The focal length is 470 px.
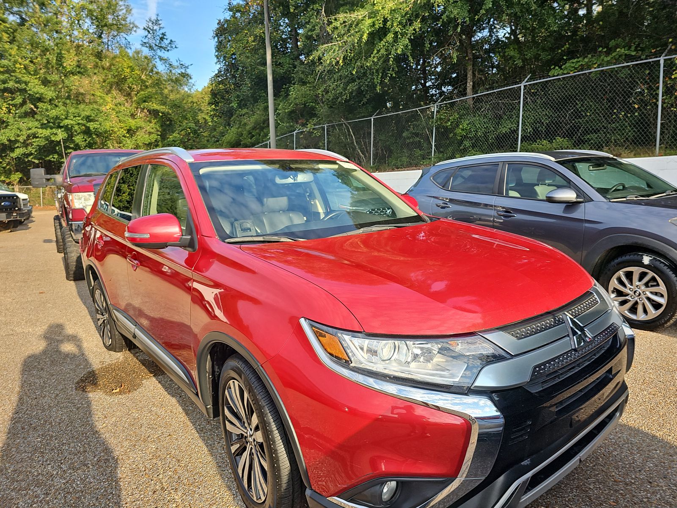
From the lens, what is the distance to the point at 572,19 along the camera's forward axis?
13.9m

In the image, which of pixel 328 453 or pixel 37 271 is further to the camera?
pixel 37 271

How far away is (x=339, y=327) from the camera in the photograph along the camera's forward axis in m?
1.74

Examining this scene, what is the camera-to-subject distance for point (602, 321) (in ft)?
7.05

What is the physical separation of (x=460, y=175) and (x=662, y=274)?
276 cm

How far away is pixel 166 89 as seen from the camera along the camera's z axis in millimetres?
40688

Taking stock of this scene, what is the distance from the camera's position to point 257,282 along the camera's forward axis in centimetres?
208

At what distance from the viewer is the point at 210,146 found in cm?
3703

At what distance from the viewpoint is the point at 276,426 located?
76.0 inches

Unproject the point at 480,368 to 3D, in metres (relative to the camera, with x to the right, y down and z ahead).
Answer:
(0.50, 0.41, 1.66)

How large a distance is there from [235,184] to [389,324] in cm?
165

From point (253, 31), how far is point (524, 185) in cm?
2784

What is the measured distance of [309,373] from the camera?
1.74m

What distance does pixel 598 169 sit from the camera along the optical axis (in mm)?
5395

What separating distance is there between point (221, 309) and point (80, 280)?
21.7ft

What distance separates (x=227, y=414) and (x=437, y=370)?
3.97ft

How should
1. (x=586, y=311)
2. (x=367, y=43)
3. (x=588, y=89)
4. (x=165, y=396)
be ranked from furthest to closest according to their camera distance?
(x=367, y=43), (x=588, y=89), (x=165, y=396), (x=586, y=311)

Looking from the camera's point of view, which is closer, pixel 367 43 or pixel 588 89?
pixel 588 89

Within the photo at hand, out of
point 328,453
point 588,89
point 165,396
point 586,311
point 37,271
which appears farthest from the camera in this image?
point 588,89

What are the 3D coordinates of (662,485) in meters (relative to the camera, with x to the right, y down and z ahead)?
(1.63, 1.17, 2.36)

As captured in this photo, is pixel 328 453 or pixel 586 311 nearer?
pixel 328 453

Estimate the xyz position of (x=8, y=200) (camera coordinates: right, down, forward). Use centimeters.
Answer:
(-971, -156, 1374)

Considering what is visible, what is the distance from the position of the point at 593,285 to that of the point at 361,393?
4.69 feet
